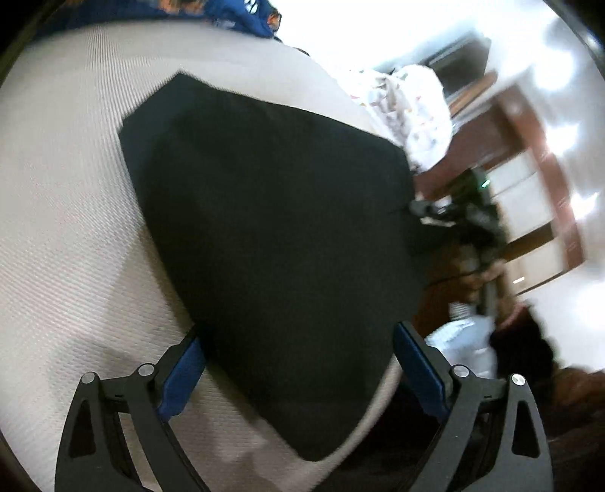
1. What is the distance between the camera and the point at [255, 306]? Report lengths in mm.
121 millimeters
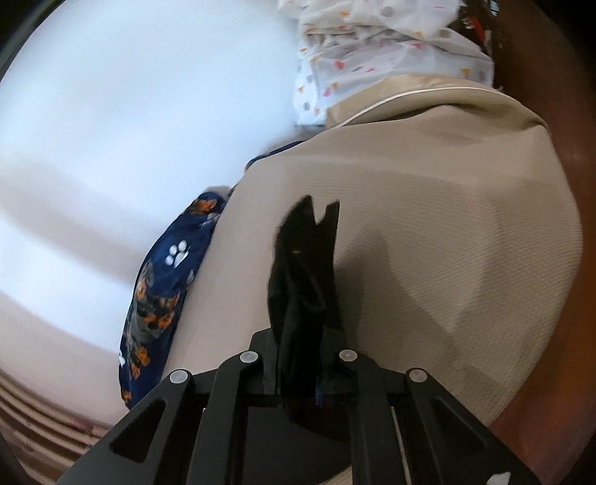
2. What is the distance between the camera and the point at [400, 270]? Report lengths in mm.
144 millimeters
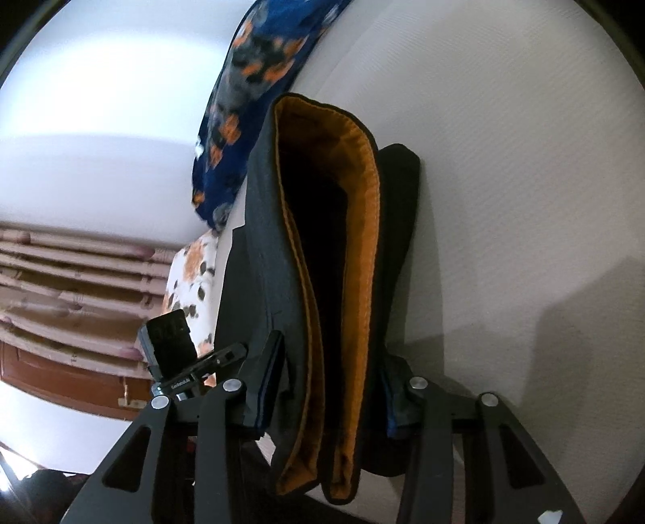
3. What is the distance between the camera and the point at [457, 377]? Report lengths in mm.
85 millimeters
